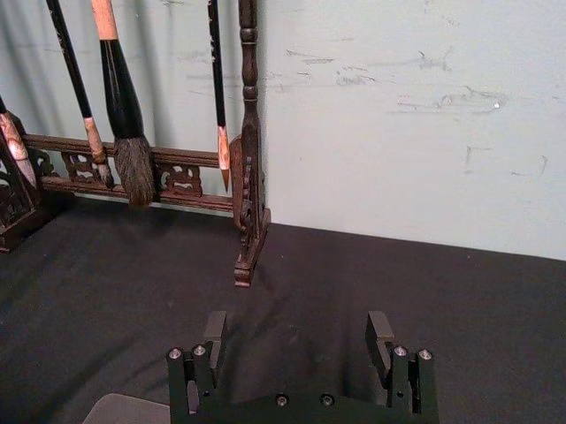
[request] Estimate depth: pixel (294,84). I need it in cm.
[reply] Approximately 30.7 cm.
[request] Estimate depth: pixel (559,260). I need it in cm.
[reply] Approximately 34.8 cm.
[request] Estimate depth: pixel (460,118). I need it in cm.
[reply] Approximately 29.4 cm.
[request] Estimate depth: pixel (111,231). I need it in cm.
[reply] Approximately 38.2 cm.
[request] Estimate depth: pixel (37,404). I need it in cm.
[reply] Approximately 23.0 cm.
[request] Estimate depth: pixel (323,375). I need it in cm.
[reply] Approximately 24.7 cm.
